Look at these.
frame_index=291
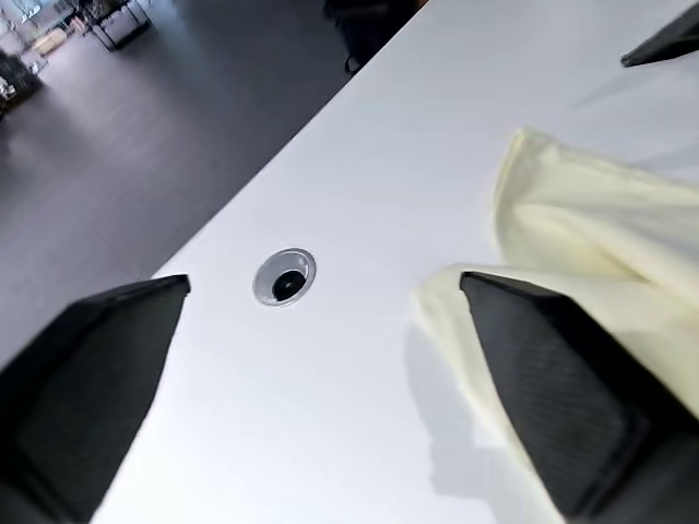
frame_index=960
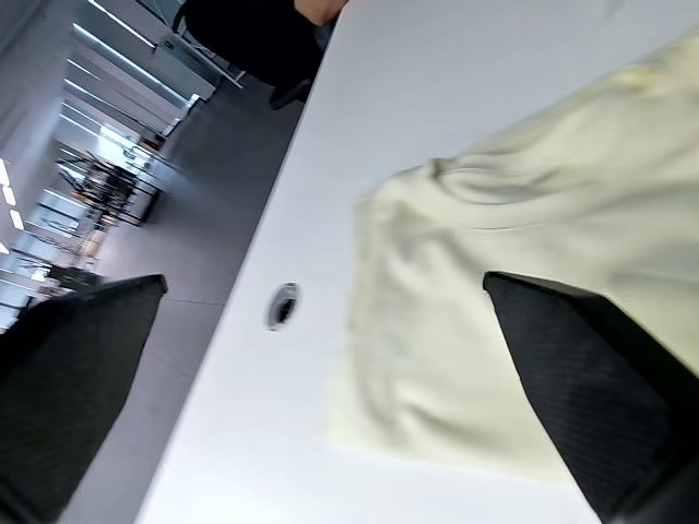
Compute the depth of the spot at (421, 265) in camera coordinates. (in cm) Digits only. 28
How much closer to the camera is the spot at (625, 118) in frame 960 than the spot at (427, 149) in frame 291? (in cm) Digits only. 12
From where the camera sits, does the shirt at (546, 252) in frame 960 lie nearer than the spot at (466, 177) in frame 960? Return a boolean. true
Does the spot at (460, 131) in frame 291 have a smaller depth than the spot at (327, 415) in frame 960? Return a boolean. false
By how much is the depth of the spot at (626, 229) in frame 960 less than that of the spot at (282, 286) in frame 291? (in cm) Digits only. 11
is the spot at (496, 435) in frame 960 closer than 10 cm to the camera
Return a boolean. false
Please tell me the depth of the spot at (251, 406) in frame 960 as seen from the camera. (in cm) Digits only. 37
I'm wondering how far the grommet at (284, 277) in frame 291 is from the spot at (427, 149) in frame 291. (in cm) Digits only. 19
